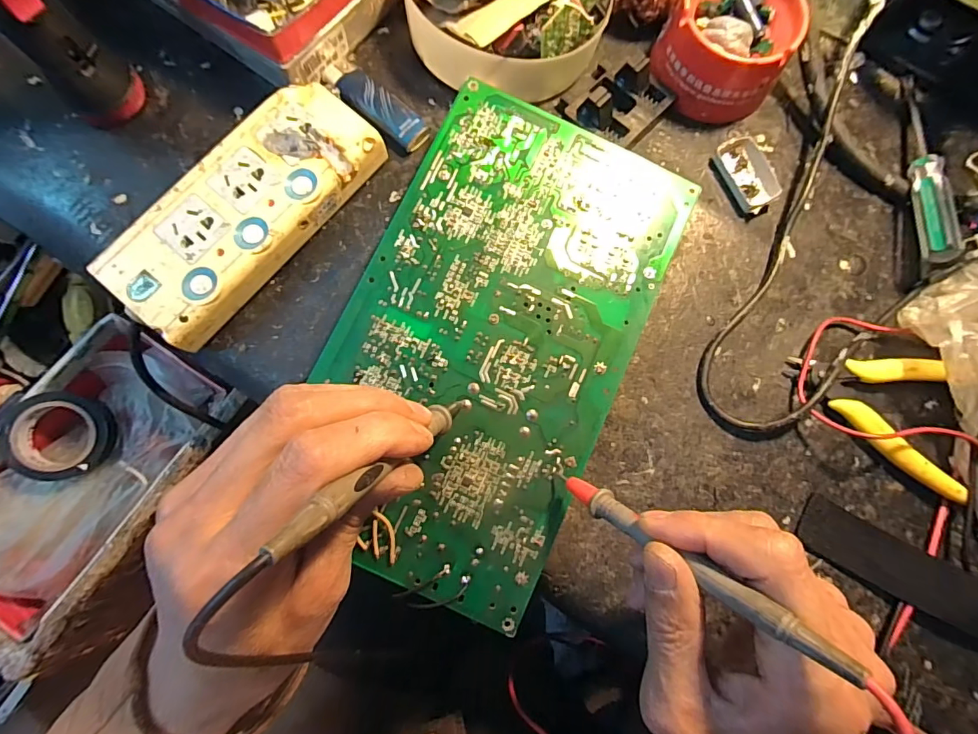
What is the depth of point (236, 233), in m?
0.27
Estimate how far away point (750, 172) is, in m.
0.32
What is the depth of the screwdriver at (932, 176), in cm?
31.4
